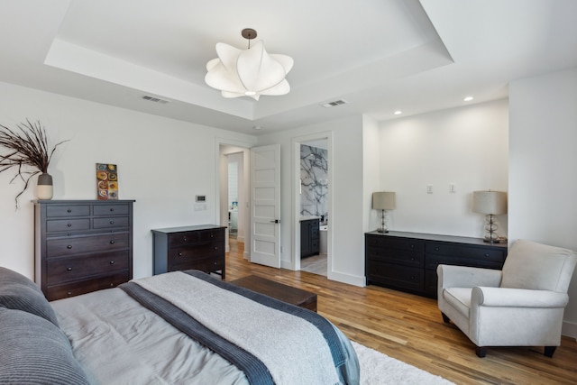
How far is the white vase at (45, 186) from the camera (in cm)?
289.4
